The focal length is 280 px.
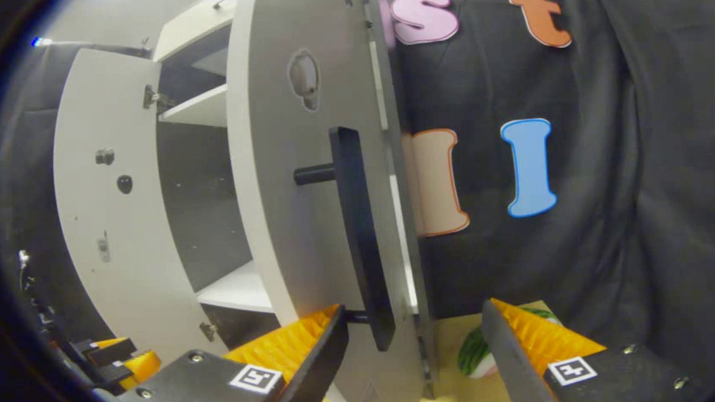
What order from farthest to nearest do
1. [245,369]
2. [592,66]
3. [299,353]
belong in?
[592,66] → [299,353] → [245,369]

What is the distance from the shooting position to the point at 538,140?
0.559 m

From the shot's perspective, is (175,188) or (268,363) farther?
(175,188)

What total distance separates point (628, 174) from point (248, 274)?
1079mm

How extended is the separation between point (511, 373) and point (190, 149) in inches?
29.00

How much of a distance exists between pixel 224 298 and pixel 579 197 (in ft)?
2.932

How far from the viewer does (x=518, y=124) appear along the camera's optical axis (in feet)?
1.860

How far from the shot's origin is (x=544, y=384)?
5.5 centimetres

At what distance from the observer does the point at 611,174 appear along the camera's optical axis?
0.499 meters

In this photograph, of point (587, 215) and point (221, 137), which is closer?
point (587, 215)

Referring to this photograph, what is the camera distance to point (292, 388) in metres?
0.073

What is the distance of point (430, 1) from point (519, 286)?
37.96 inches

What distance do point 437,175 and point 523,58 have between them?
1.429 feet

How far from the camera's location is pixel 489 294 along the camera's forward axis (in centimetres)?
66.9

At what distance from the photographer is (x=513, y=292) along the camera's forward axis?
64.7cm

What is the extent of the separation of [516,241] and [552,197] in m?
0.165

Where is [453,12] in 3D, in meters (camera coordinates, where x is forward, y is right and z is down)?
(0.548, 0.233, -0.590)

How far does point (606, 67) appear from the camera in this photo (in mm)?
440

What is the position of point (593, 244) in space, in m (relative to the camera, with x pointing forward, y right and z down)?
(0.550, 0.650, 0.148)

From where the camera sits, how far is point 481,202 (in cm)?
63.2

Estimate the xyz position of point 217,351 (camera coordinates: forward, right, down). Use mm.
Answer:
(517, -368, 413)

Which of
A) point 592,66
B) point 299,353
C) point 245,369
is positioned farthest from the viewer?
point 592,66

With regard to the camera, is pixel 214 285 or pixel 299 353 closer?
pixel 299 353
